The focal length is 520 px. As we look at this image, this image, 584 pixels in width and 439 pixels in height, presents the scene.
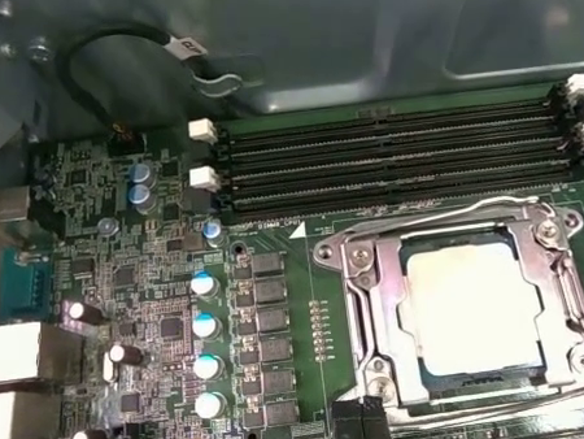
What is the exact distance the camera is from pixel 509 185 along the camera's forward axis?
19.2 cm

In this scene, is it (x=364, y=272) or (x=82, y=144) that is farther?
(x=82, y=144)

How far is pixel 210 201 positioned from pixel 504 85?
0.429ft

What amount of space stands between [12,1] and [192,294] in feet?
0.35

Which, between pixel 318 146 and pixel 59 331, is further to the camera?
pixel 318 146

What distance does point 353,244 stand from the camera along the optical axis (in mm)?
188

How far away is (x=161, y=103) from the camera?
0.20m

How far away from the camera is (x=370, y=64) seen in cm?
19.6

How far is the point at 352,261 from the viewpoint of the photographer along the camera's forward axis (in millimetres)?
184

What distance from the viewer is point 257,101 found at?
21.2 cm

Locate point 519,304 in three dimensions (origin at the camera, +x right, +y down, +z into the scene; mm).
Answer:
(79, 29, 172)

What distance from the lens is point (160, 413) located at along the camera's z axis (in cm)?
17.7

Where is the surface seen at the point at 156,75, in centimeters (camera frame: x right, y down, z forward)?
(-4.9, -5.2, 18.9)

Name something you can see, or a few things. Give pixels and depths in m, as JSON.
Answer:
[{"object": "green motherboard", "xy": [149, 294], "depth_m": 0.193}]

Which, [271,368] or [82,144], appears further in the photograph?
[82,144]

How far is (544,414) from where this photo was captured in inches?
6.47

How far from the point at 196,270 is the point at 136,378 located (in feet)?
0.14

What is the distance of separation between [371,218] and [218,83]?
77mm
